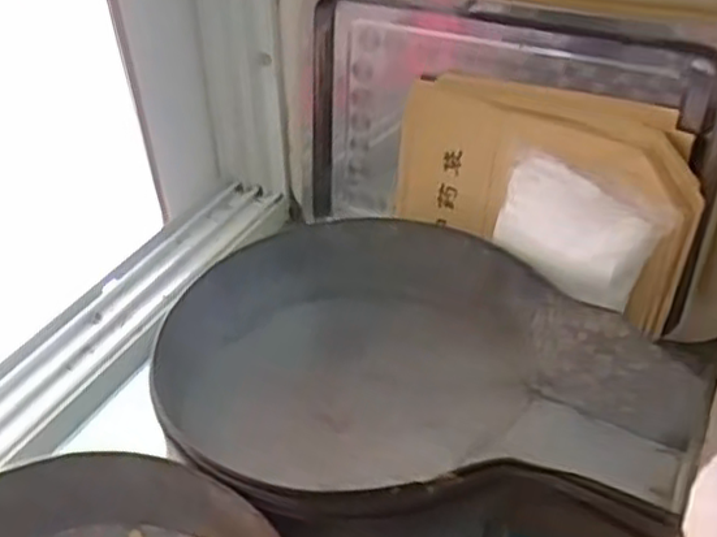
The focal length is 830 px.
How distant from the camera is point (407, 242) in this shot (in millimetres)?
674

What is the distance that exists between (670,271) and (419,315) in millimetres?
190

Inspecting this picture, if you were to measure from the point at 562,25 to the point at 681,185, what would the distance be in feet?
0.46

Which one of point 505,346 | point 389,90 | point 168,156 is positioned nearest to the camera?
point 505,346

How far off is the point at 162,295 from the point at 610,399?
1.230 feet

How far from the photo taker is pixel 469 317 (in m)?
0.66

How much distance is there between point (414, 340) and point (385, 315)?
0.124 feet

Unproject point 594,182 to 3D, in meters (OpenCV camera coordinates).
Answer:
(0.162, -0.060, 0.587)

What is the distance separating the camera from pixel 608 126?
61.2 centimetres

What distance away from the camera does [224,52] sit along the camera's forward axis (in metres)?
0.77

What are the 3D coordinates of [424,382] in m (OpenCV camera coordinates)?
(0.049, 0.085, 0.626)

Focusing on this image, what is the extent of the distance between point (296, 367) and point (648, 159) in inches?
11.86

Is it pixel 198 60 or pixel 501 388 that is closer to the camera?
pixel 501 388

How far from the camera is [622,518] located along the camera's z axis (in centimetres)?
49.1

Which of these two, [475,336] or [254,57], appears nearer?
[475,336]

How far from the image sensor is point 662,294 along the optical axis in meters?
0.62

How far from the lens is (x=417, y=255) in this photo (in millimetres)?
676

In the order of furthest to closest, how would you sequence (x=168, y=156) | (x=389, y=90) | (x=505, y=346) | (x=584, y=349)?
(x=168, y=156), (x=389, y=90), (x=505, y=346), (x=584, y=349)

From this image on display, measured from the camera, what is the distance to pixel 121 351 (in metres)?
0.65

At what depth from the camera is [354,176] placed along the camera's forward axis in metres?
0.78

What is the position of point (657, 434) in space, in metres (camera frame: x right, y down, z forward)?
(0.194, 0.108, 0.561)

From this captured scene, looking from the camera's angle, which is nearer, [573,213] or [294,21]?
[573,213]

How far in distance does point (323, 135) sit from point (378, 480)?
35.5cm
